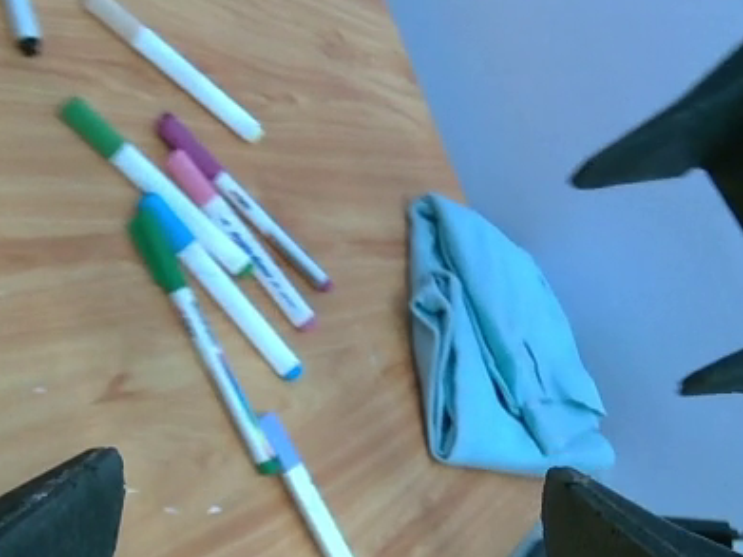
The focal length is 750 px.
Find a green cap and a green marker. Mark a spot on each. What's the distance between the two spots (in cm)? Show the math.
Green cap: at (78, 113), depth ≈ 33.8 cm
Green marker: at (154, 249), depth ≈ 35.0 cm
Difference across the image ≈ 6.9 cm
Depth difference = 35.0 − 33.8 = 1.2 cm
Distance = √(difference across the image² + depth difference²) = √(6.9² + 1.2²) = 7.0 cm
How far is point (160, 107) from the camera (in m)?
0.400
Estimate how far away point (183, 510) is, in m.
0.325
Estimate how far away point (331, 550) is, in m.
0.381
